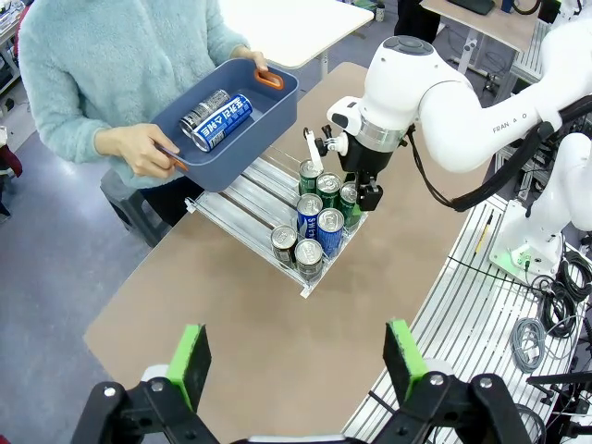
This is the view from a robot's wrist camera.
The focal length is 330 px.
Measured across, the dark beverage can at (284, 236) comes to 1.7 inches.
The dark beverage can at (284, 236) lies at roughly 25.0 inches from the camera.
